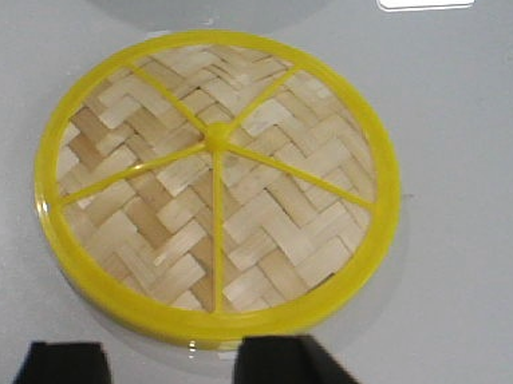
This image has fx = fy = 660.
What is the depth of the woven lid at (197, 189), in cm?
40.0
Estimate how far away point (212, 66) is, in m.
0.427
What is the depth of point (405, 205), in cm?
40.8
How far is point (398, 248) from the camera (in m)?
0.394
